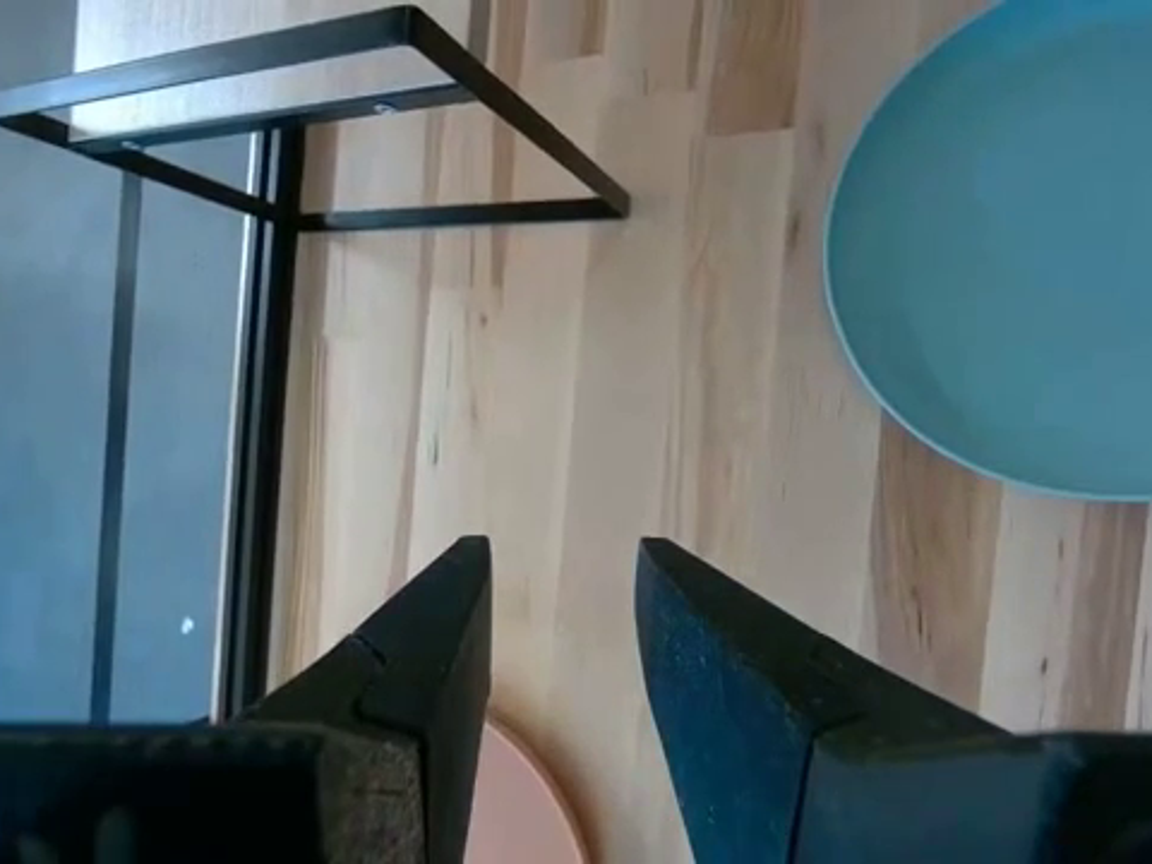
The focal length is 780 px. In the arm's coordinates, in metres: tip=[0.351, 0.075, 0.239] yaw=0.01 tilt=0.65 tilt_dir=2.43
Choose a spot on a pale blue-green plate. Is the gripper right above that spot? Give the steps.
Pale blue-green plate: pixel (1050, 214)
Where the gripper would land: (824, 517)
Gap right in the picture ≈ 0.082 m
Gap up in the picture ≈ 0.113 m
Picture right, in the arm's axes = (cos(yaw), sin(yaw)) = (cos(0.01), sin(0.01)) = (1.000, 0.010)
Picture up, in the arm's axes = (-sin(yaw), cos(yaw)) = (-0.010, 1.000)
Move = gap right × picture right + gap up × picture up = 0.082 × (1.000, 0.010) + 0.113 × (-0.010, 1.000) = (0.081, 0.114) m
Goal = tip + move = (0.351, 0.075) + (0.081, 0.114) = (0.432, 0.189) m
Length of the move = √(0.081² + 0.114²) = 0.140 m
Lined up (within 0.02 m)? 0.140 ≥ 0.02, so no
